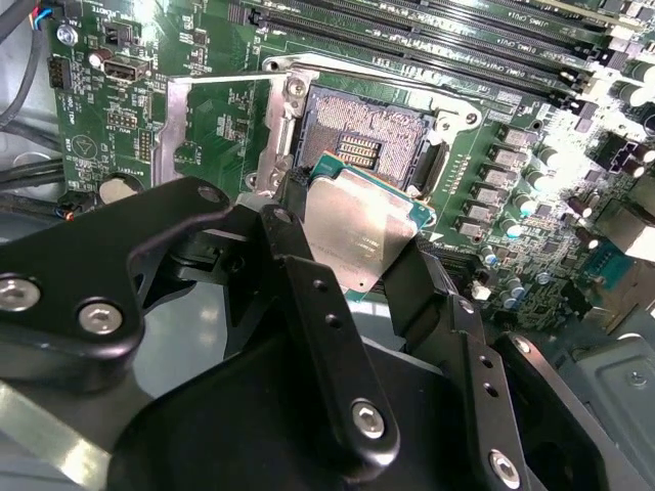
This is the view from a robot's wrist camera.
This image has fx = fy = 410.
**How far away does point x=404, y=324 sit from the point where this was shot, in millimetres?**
134 mm from the camera.

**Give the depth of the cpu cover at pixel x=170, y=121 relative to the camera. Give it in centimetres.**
That's 13.4 cm.

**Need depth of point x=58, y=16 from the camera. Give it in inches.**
6.2 in from the camera.

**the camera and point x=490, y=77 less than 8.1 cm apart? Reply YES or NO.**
NO

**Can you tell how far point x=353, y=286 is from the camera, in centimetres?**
About 15.7 cm from the camera.

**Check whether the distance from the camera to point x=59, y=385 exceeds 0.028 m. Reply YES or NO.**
YES

